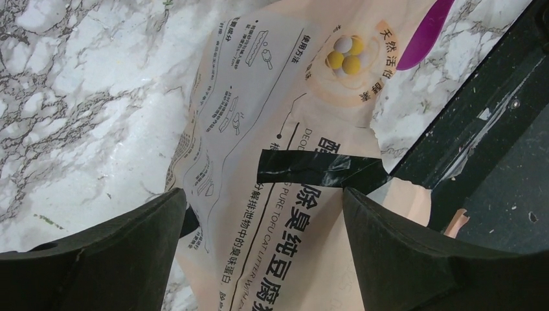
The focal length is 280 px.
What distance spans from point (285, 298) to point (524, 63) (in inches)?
16.70

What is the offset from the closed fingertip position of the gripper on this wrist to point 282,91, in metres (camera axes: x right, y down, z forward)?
(0.010, -0.055, 0.004)

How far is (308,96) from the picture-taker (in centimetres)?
14.1

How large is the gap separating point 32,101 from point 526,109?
22.04 inches

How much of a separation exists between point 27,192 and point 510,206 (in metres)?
0.600

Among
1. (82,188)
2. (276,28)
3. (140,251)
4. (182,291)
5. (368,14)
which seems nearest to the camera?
(140,251)

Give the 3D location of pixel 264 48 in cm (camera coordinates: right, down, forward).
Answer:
(-0.8, -6.6, 16.8)

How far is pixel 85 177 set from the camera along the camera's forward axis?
0.863 feet

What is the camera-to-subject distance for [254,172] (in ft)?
0.476

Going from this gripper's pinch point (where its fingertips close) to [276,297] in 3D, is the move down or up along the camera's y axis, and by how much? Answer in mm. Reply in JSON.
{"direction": "down", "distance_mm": 51}

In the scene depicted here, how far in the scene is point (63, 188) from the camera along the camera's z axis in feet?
0.856

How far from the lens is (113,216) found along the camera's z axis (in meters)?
0.279

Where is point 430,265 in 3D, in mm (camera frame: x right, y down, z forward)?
(36, 25, 66)

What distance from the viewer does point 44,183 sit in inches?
10.08

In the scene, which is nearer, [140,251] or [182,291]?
[140,251]

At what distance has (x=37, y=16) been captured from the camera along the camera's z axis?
0.224 m

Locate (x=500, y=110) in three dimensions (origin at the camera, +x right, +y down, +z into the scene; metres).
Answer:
(0.291, -0.063, 0.362)

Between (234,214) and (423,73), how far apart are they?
0.952ft

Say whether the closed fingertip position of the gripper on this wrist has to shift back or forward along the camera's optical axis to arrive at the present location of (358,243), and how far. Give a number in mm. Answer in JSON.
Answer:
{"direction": "back", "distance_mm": 27}

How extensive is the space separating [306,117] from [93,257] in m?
0.104

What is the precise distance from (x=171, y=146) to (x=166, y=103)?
0.041 m

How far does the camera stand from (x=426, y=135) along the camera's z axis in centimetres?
34.8

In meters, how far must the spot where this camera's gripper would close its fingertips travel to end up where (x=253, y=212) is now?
0.011

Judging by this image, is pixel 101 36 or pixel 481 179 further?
pixel 481 179

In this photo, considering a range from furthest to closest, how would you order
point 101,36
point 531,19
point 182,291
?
point 531,19 → point 182,291 → point 101,36

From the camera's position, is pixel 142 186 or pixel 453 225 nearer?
pixel 142 186

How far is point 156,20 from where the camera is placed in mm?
245
